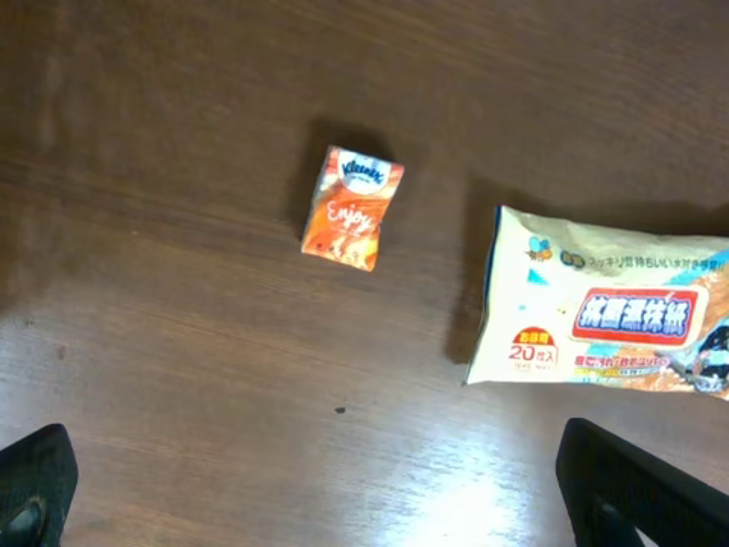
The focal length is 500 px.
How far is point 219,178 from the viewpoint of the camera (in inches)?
13.36

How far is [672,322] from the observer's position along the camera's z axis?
0.376 metres

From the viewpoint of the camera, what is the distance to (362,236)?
0.333m

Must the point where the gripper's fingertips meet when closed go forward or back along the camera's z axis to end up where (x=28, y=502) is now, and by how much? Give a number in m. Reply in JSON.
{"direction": "back", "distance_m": 0.019}

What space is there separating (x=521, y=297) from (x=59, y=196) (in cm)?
33.0

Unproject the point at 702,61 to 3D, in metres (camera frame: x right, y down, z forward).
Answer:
(0.245, -0.154, 0.379)

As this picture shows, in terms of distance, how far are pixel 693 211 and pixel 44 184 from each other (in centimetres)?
48.2

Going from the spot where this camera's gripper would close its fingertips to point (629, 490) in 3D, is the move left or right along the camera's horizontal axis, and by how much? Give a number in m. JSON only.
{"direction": "right", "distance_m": 0.050}

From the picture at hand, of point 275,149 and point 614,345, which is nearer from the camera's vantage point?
point 275,149

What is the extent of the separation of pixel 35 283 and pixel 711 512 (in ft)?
1.270

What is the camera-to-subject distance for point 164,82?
1.053 feet

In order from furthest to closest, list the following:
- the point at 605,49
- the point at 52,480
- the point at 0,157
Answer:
the point at 605,49, the point at 0,157, the point at 52,480

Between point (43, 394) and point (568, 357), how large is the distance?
1.282ft

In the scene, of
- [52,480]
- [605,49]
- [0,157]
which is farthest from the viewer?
[605,49]

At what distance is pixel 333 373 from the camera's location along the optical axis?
0.383 meters

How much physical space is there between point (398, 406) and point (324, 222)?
0.165 m

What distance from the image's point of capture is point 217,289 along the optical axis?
0.355 metres

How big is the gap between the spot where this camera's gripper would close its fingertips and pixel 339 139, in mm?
284

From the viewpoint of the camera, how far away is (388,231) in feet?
1.204

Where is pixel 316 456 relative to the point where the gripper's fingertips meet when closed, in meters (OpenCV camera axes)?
(-0.030, 0.114, 0.300)

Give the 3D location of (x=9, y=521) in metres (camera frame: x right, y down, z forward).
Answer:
(-0.055, 0.039, 0.072)

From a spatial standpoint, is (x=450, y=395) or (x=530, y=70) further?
(x=450, y=395)

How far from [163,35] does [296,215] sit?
0.148 metres

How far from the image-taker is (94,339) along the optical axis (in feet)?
1.139

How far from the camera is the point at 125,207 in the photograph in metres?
0.333

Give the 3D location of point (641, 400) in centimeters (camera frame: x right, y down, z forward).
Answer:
(23.1, 10.6, 43.1)

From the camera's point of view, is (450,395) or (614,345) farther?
(450,395)
